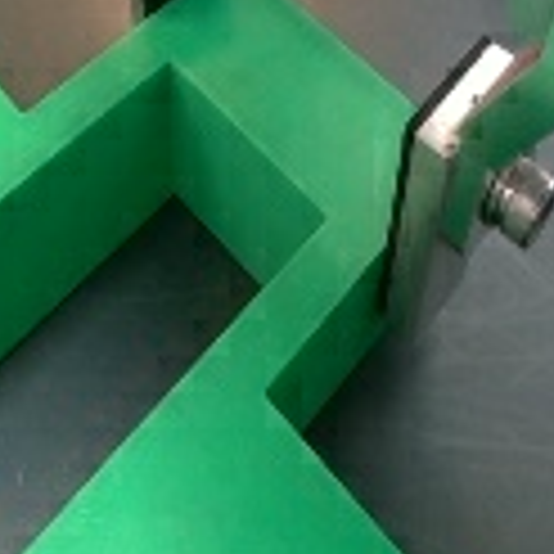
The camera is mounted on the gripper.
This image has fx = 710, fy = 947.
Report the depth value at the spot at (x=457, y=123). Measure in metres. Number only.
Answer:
0.11
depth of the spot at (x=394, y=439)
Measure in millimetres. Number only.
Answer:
138
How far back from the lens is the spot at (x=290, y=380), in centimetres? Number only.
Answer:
12
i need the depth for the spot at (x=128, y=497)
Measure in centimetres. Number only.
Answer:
10
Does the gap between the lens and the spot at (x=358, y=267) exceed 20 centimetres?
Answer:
No
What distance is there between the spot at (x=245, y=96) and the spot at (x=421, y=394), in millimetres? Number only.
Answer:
57
